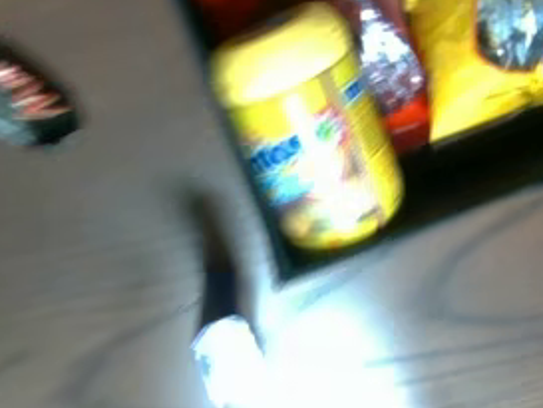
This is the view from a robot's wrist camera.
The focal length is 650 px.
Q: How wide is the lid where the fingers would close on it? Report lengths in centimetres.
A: about 2.4 centimeters
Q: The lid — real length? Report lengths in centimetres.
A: about 5.6 centimeters
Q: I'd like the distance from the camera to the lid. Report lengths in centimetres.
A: about 23.8 centimeters
